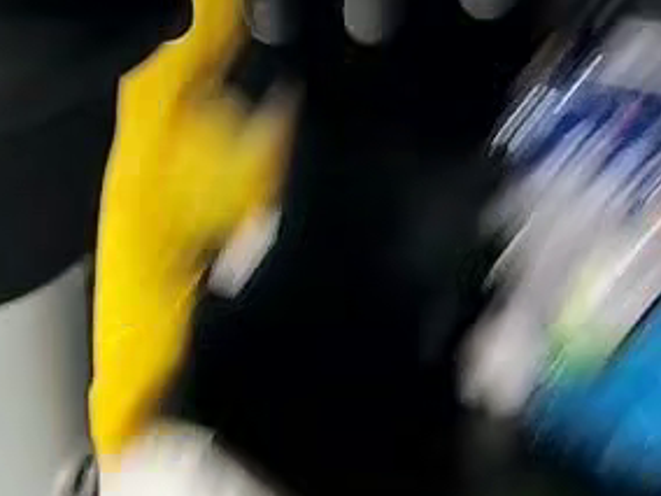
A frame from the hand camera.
Depth to the spot at pixel [36, 494], please. (in cm) A rough figure will do.
7 cm.
please estimate depth for the spot at pixel [52, 476]
(in cm) A rough figure will do.
8 cm.
Please report the distance between the lens and the spot at pixel [40, 364]. (in cm) A rough figure will do.
7 cm.
What's the depth of the spot at pixel [84, 445] in this frame (cm)? A rough figure will do.
9 cm.
Could you check if the spot at pixel [33, 334] is closer to the camera than 9.5 cm? Yes or no?
Yes.
The spot at pixel [10, 378] is how far from the camera (cm)? A rough figure will do.
7 cm.
